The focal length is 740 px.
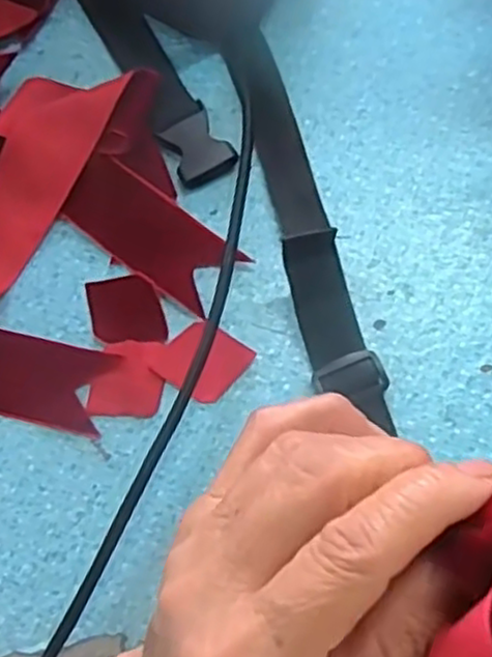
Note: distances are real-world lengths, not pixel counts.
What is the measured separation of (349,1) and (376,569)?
335mm

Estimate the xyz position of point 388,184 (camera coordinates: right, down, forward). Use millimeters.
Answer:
(71, -70, 370)

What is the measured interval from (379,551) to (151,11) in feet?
1.086

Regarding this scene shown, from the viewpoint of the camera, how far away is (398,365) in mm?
340

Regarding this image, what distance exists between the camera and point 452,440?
0.329 m

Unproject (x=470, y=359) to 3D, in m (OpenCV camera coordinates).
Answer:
(0.103, 0.015, 0.342)

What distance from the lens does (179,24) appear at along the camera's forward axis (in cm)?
40.0

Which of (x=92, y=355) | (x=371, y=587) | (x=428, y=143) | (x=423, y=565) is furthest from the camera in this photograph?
(x=428, y=143)

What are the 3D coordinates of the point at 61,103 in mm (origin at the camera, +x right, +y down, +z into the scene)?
(-90, -109, 367)

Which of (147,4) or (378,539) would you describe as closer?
(378,539)

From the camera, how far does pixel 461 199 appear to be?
0.367 m

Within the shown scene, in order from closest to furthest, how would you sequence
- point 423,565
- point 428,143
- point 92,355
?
point 423,565 < point 92,355 < point 428,143

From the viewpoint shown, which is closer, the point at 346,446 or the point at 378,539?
the point at 378,539

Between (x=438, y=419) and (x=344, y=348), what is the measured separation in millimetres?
52

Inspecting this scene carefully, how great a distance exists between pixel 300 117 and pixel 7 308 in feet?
0.569

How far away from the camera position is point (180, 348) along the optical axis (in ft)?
1.121

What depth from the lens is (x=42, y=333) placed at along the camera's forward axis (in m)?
0.346

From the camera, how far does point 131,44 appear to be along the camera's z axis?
398 mm

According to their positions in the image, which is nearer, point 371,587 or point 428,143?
point 371,587

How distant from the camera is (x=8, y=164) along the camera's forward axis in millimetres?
365

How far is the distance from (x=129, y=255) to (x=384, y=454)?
0.207 metres

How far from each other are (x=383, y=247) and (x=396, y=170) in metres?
0.043

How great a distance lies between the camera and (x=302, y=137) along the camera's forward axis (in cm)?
37.8
